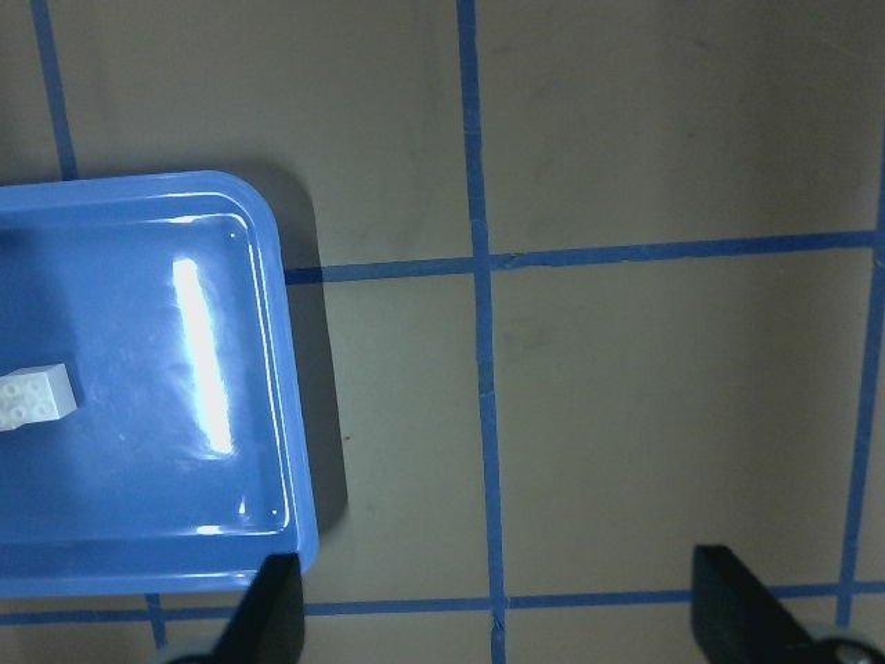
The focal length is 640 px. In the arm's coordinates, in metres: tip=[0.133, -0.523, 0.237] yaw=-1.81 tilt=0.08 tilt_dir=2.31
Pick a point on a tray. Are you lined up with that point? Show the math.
Tray: pixel (140, 347)
Spot straight below the gripper: (482, 352)
Error right in the picture ~ -0.219 m
Error up in the picture ~ 0.007 m
Picture right, in the arm's axes = (cos(yaw), sin(yaw)) = (cos(-1.81), sin(-1.81)) = (-0.237, -0.972)
Picture up, in the arm's axes = (-sin(yaw), cos(yaw)) = (0.972, -0.237)
Move = error right * picture right + error up * picture up = -0.219 * (-0.237, -0.972) + 0.007 * (0.972, -0.237) = (0.059, 0.211) m
Target = tip + move = (0.133, -0.523) + (0.059, 0.211) = (0.192, -0.312) m
Distance to move = sqrt(0.059**2 + 0.211**2) = 0.219 m
Lined up (within 0.02 m)? 0.219 >= 0.02, so no
